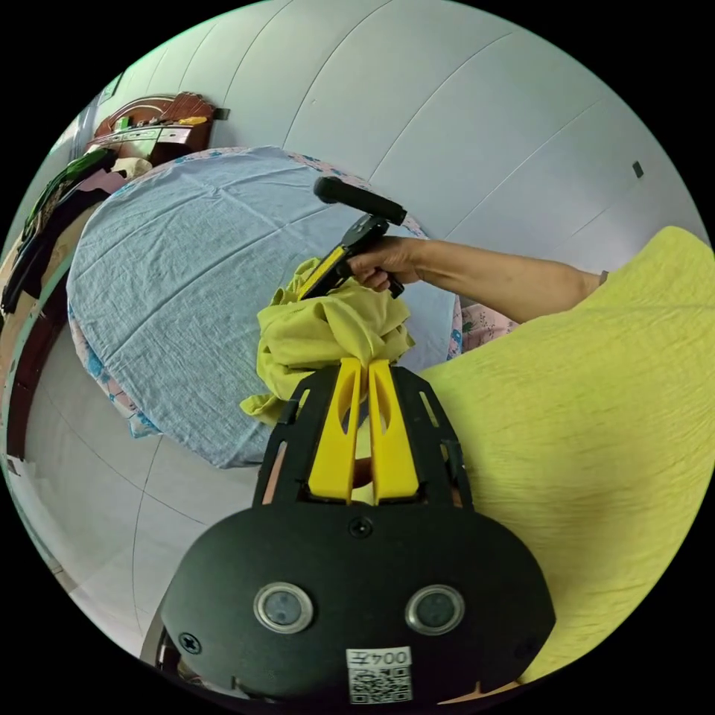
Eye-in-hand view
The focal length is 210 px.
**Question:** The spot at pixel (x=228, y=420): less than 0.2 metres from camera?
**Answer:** no

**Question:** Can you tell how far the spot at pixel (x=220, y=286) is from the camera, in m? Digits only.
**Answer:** 0.379

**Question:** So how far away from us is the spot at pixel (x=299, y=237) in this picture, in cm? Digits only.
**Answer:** 54.7

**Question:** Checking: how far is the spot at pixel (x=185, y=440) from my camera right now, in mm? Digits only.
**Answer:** 253

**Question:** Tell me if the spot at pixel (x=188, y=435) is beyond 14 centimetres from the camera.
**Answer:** yes

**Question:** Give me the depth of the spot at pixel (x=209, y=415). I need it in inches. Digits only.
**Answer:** 11.5

